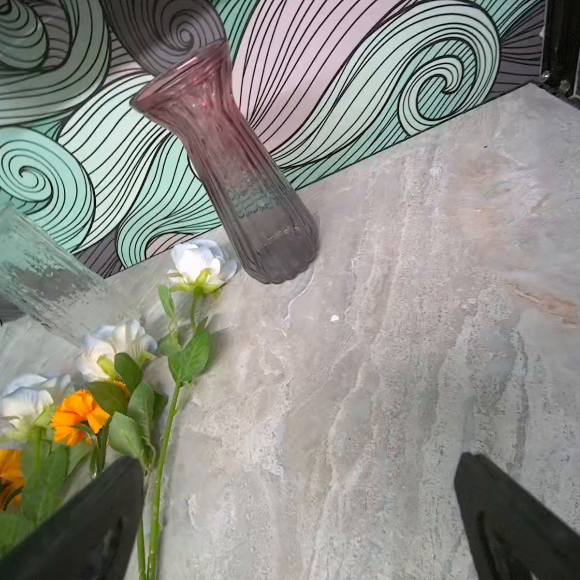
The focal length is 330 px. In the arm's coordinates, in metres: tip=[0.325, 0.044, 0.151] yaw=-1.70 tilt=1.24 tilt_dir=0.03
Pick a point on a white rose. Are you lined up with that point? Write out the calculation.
White rose: at (198, 254)
Spot straight below the gripper: (399, 545)
Offset right in the picture ≈ -0.182 m
Offset up in the picture ≈ 0.275 m
Picture right, in the arm's axes = (cos(yaw), sin(yaw)) = (cos(-1.70), sin(-1.70)) = (-0.129, -0.992)
Picture up, in the arm's axes = (-sin(yaw), cos(yaw)) = (0.992, -0.129)
Move = offset right · picture right + offset up · picture up = -0.182 · (-0.129, -0.992) + 0.275 · (0.992, -0.129) = (0.296, 0.145) m
Goal = tip + move = (0.325, 0.044) + (0.296, 0.145) = (0.621, 0.189) m
Distance to move = √(0.296² + 0.145²) = 0.330 m
Lined up (within 0.02 m)? 0.330 ≥ 0.02, so no
